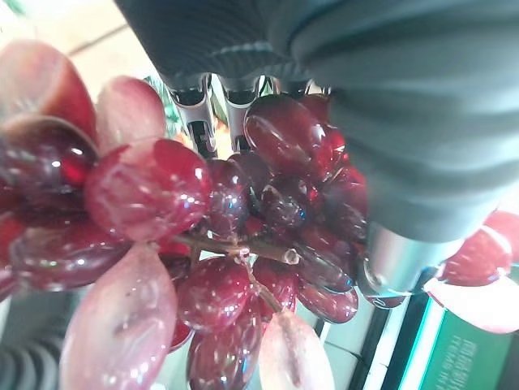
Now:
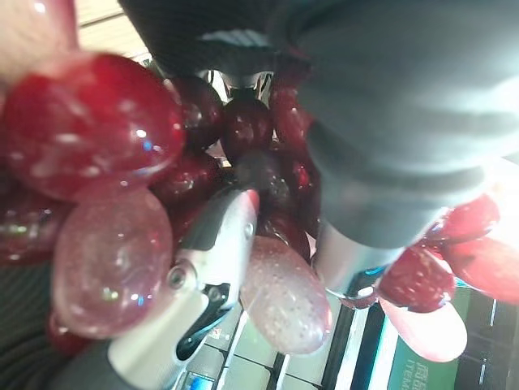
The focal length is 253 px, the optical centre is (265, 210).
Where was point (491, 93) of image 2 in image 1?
out of view
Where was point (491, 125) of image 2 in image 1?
out of view
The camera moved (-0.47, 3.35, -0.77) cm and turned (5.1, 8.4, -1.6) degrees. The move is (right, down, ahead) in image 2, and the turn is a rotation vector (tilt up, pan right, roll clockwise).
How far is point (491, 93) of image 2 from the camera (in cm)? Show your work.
Match in image 1: out of view, so can't triangulate
Estimated depth ≈ 4.3 cm
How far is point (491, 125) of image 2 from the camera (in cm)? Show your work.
Match in image 1: out of view, so can't triangulate
Estimated depth ≈ 4.7 cm
